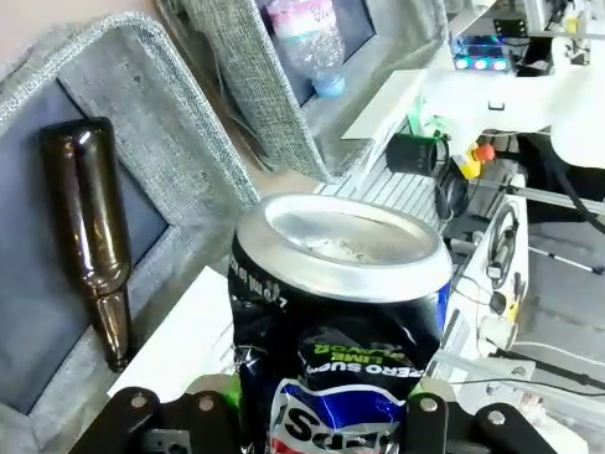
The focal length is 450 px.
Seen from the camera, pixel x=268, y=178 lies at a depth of 453 mm.
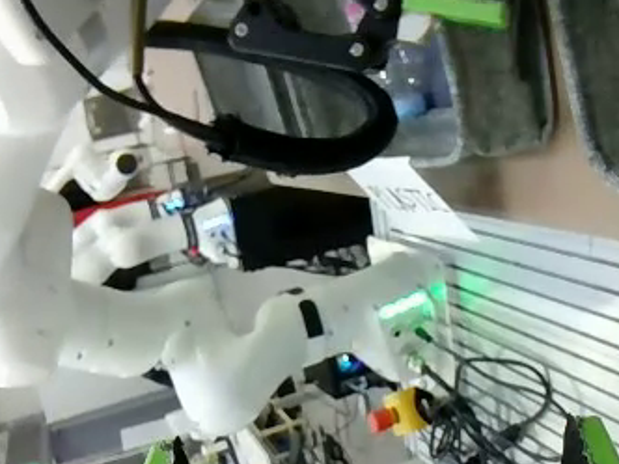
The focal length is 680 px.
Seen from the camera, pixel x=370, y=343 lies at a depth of 976 mm.
